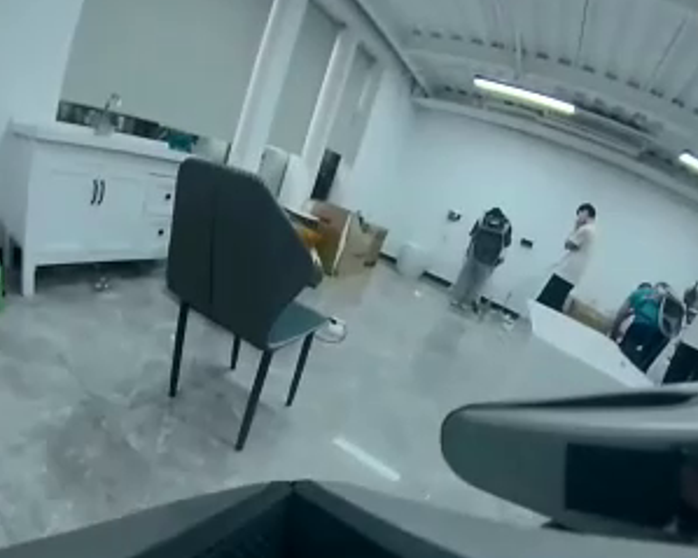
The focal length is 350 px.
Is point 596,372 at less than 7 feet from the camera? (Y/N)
Y
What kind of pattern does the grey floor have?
A mottled, marble-like pattern
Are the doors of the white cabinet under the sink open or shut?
The cabinet doors are shut.
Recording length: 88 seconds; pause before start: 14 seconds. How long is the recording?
88 seconds
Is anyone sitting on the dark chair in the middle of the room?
No, it's empty.
